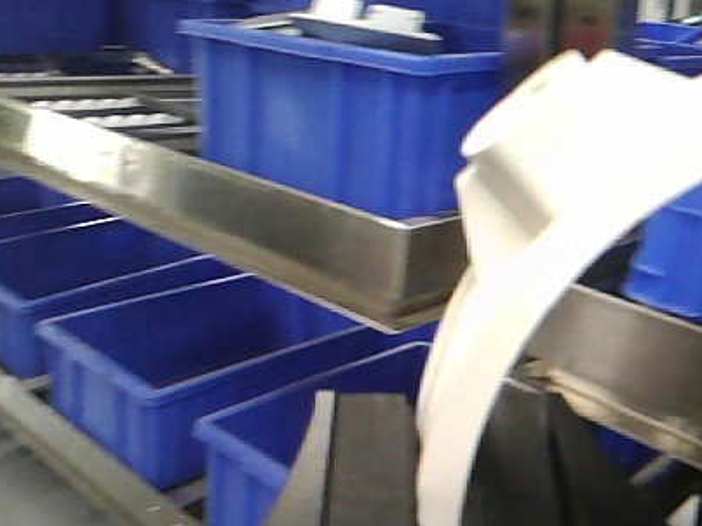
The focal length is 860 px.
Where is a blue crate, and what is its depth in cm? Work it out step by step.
Location: (356, 126)
Endpoints: (340, 201), (343, 45)
Size in the image = √((343 − 340)² + (201 − 45)²) = 156 px
Actual size ≈ 14.8 cm
Distance = focal length × actual size / size in the image = 860 × 14.8 / 156 = 81.6 cm
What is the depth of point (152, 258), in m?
2.21
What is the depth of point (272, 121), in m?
0.86
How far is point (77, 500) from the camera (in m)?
2.00
